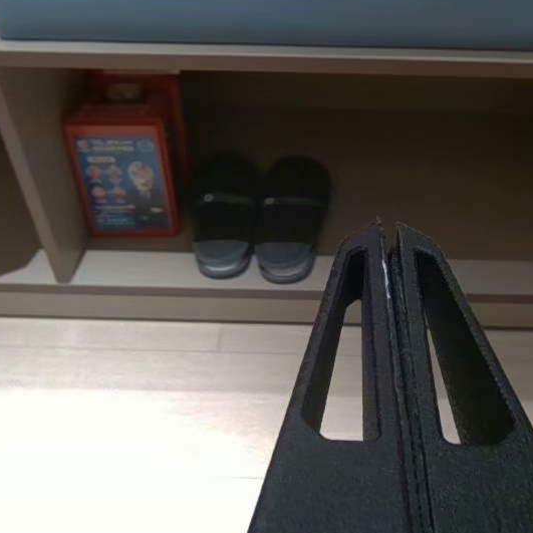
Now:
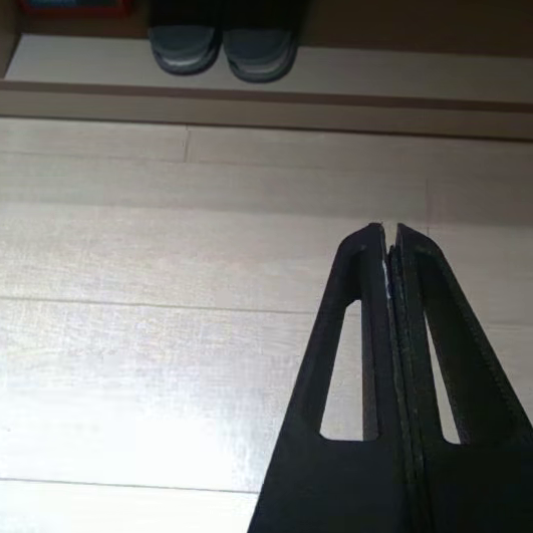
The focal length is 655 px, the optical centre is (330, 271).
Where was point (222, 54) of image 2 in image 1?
[254, 262]
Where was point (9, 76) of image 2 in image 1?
[74, 281]
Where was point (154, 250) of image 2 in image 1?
[191, 427]
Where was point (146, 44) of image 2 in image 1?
[190, 256]
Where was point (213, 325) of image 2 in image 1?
[246, 493]
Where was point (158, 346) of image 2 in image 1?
[194, 514]
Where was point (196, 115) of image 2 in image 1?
[229, 313]
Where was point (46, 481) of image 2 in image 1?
out of view
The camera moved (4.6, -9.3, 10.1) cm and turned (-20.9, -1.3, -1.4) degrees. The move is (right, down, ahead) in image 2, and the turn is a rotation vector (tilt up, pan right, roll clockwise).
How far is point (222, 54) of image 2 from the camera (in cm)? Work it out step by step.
In image 1: (254, 262)
Lens distortion: small
With the camera's turn undone = (254, 262) rotated by (20.9, 1.3, 1.4) degrees = (267, 9)
Shift in x = 267 − 222 = 45 px
Pixels from centre = 267 − 330 = -63 px
Depth = (focal length × move right − pixels from centre × move ahead) / shift = (655 × 4.6 − (-63) × 10.1) / 45 = (3013 − (-636.3)) / 45 = 3649.3 / 45 = 81.1 cm
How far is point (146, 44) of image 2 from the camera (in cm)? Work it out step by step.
In image 1: (190, 256)
Lens distortion: small
With the camera's turn undone = (190, 256) rotated by (20.9, 1.3, 1.4) degrees = (199, 1)
Shift in x = 199 − 146 = 53 px
Pixels from centre = 199 − 330 = -131 px
Depth = (focal length × move right − pixels from centre × move ahead) / shift = (655 × 4.6 − (-131) × 10.1) / 53 = (3013 − (-1323.1)) / 53 = 4336.1 / 53 = 81.8 cm
